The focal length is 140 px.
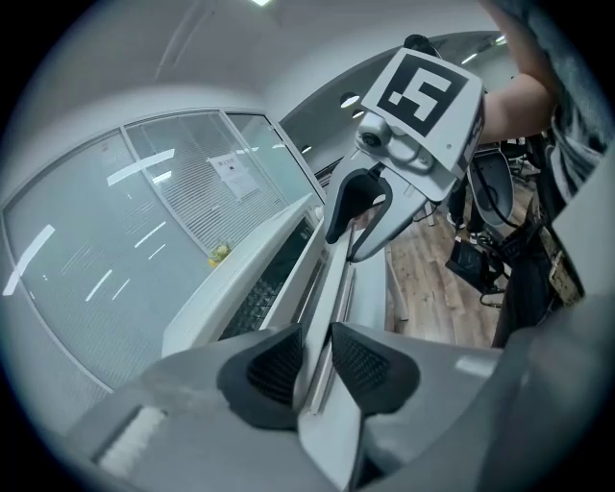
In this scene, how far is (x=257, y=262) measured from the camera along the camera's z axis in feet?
0.603

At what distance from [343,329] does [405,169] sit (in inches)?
5.41

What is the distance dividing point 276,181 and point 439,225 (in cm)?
190.1

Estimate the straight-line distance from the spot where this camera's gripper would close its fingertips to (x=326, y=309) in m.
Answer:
0.009

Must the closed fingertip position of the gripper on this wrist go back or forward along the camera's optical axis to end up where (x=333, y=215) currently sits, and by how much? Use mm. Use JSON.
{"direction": "forward", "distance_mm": 54}

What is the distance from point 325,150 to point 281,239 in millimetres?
6203

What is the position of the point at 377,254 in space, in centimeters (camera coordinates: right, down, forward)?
(21.5, 1.8, 45.4)

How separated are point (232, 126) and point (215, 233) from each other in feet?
4.256

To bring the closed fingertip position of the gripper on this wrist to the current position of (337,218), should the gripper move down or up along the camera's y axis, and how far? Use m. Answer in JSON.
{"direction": "up", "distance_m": 0.088}

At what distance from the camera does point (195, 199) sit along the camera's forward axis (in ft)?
2.893

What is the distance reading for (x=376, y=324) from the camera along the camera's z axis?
283mm

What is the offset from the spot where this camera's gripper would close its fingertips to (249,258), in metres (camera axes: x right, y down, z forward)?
(-0.092, -0.039, 0.077)

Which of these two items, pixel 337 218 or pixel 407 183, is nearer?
pixel 407 183

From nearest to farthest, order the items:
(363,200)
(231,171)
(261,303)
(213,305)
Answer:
(213,305) < (363,200) < (261,303) < (231,171)

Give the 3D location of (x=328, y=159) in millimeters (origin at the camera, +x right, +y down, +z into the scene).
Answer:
(652, -3588, 5240)

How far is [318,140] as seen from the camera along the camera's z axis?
189.96 inches

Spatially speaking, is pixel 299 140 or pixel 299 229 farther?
pixel 299 140

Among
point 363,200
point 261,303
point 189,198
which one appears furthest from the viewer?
point 189,198

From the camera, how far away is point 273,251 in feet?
0.705

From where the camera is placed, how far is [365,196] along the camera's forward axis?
0.174 metres

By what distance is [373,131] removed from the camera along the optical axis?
0.092 meters

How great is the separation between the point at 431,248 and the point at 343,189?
1.440m

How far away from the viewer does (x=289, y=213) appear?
28.1 cm

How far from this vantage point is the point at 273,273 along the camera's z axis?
1.605 feet

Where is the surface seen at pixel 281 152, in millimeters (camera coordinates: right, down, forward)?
(-456, -1431, 1896)

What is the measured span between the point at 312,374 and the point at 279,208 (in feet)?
5.324

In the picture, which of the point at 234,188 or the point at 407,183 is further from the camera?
the point at 234,188
